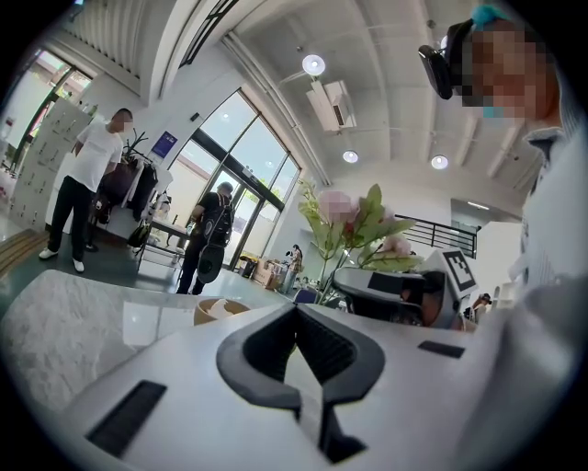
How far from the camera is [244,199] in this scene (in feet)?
12.388

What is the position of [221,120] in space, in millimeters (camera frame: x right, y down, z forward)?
(-1773, -2833, 2612)

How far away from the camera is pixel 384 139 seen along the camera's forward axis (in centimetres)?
394.4

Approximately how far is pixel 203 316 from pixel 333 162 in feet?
23.344

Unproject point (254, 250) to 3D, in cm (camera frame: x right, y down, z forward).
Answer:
(-129.7, 50.9, 439.8)

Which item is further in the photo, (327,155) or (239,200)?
(327,155)

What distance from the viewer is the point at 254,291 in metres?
3.119

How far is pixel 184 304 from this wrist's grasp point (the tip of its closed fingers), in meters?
0.580

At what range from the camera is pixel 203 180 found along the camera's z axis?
2805mm

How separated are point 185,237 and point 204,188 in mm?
1554

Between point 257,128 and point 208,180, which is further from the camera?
point 257,128

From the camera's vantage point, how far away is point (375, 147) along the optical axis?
4.466 m

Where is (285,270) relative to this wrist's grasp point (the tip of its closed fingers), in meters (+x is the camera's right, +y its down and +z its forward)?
(-0.304, 1.168, 4.517)

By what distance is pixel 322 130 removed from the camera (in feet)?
14.991

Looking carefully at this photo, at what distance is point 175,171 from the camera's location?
225.4cm

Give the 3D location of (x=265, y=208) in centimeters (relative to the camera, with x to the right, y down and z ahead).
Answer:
(-94.2, -87.1, 443.0)

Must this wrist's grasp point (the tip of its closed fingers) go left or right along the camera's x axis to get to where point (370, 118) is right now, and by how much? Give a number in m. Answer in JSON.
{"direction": "right", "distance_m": 2.556}

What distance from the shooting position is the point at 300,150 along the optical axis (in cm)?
454.6

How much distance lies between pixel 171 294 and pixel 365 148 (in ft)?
21.767

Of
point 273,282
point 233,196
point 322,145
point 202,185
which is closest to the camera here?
point 202,185

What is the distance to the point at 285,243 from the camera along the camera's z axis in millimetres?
5088

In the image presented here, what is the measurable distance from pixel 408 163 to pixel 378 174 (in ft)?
4.670

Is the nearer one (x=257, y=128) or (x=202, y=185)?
(x=202, y=185)

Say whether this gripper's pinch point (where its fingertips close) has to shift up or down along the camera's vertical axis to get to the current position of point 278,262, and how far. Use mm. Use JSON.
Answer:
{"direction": "down", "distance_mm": 888}

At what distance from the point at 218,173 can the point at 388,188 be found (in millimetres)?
5679

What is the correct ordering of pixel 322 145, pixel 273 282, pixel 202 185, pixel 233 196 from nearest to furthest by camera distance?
pixel 202 185
pixel 233 196
pixel 273 282
pixel 322 145

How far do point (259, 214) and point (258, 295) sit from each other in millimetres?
2443
